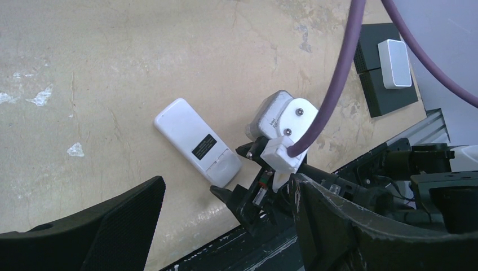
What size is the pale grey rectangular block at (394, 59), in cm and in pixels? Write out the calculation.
Actual size: about 10.8 cm
Endpoints: (391, 39), (399, 88)
Size in the image = sqrt((399 - 391)^2 + (88 - 39)^2) = 50 px
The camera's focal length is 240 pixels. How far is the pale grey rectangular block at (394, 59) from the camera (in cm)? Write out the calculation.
Depth = focal length * actual size / size in the image = 240 * 10.8 / 50 = 51.8 cm
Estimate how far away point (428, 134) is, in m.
0.63
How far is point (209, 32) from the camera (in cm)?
38.0
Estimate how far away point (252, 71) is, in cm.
40.8
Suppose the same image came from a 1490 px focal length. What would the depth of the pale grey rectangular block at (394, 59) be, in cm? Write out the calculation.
Depth = focal length * actual size / size in the image = 1490 * 10.8 / 50 = 321.8 cm
